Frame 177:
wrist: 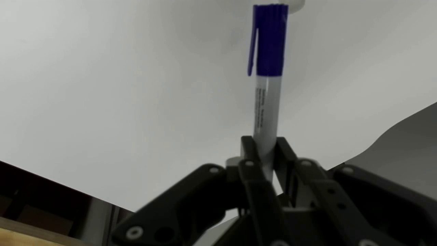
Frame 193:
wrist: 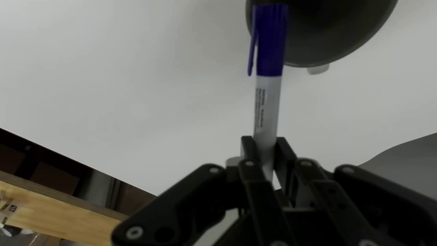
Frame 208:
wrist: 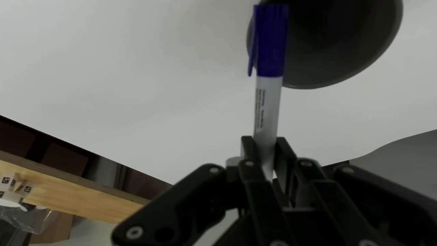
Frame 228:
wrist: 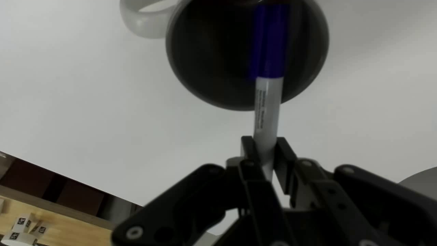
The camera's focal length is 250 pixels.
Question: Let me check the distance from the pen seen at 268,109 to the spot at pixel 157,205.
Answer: 9 cm

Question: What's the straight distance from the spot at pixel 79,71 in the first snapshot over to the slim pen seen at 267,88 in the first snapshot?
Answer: 30 cm

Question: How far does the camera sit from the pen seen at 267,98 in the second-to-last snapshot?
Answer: 14 cm

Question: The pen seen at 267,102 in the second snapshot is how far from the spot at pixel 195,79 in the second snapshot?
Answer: 23 cm

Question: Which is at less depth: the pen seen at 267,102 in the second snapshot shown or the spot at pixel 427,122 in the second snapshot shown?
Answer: the pen seen at 267,102 in the second snapshot shown

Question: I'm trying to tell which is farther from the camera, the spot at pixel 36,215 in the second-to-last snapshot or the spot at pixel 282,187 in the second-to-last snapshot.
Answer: the spot at pixel 36,215 in the second-to-last snapshot

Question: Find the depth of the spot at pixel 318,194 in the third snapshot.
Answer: 10 cm

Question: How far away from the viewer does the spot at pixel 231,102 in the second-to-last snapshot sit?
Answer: 41 cm

